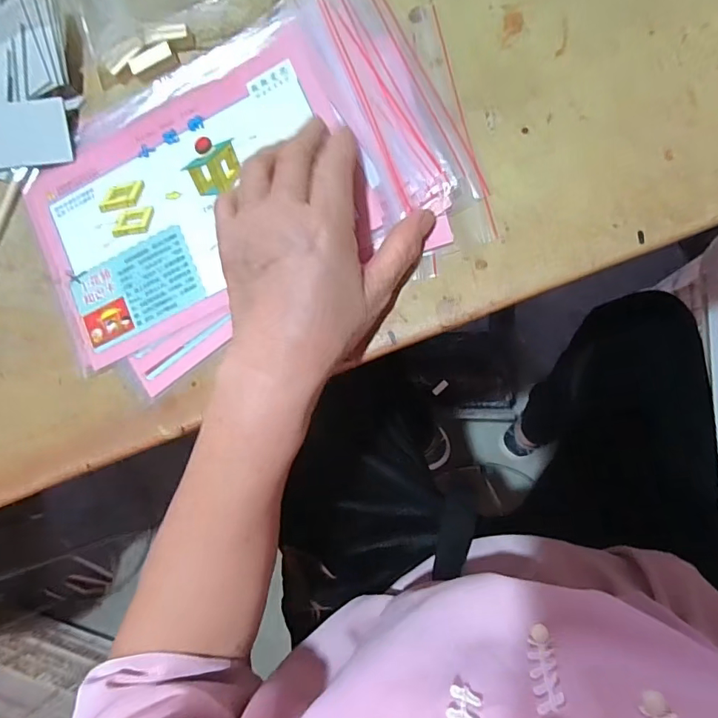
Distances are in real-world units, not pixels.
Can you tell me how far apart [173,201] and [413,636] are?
309 mm

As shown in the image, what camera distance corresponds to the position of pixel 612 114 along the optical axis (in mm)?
280

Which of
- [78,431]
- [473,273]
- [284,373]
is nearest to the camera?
[284,373]

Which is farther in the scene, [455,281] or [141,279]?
[141,279]

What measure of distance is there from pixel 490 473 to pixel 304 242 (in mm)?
852

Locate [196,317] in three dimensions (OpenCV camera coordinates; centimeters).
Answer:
(-10.3, -2.6, 31.4)

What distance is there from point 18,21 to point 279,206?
0.248 m

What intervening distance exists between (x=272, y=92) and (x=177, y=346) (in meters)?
0.174

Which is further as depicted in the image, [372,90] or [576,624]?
[372,90]

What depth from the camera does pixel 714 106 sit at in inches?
10.55

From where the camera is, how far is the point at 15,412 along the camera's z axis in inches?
13.00

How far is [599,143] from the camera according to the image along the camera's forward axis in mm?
280

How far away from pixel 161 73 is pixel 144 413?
229mm

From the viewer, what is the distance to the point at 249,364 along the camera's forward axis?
0.252 m

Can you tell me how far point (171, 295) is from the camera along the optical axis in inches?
12.54

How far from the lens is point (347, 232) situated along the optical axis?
254mm

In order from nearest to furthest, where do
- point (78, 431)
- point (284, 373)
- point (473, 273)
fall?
point (284, 373), point (473, 273), point (78, 431)

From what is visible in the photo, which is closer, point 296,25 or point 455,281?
point 455,281

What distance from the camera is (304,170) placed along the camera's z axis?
0.870 feet

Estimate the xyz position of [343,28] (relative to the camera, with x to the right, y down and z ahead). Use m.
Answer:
(-0.009, -0.203, 0.309)

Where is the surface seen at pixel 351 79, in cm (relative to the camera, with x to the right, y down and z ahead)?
(-0.4, -16.9, 30.2)

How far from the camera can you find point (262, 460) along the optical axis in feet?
0.831

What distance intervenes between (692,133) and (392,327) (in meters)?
0.202
